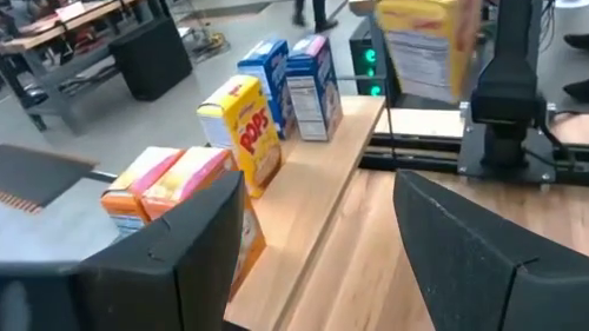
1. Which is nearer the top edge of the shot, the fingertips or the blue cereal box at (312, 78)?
the blue cereal box at (312, 78)
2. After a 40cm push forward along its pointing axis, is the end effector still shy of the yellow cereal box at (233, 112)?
no
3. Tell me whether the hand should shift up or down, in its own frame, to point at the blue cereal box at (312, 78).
down
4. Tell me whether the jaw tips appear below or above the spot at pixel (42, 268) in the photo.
above
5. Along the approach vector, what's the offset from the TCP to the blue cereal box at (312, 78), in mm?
around 351mm
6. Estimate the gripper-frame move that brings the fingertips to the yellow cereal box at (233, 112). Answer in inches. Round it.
3in left; 3in down; 11in forward
